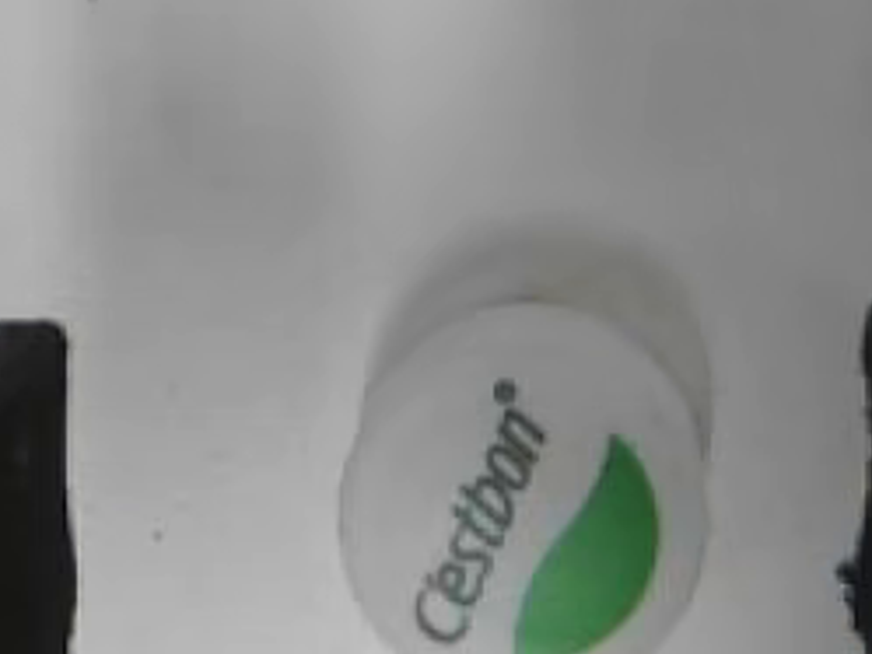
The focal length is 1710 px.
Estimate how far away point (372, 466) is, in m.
0.14
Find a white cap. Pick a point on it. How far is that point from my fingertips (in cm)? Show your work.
Where the fingertips would meet: pixel (467, 450), depth: about 12.1 cm
White cap: pixel (527, 522), depth: about 13.3 cm
Forward = object depth - fingertip depth = 13.3 - 12.1 = 1.2 cm
Right of the fingertips: about 0.5 cm
Down from the fingertips: about 0.8 cm
Straight-line distance = sqrt(forward^2 + right^2 + down^2) = sqrt(1.2^2 + 0.5^2 + 0.8^2) = 1.5 cm
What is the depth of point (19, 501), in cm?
10.6
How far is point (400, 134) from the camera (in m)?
0.15
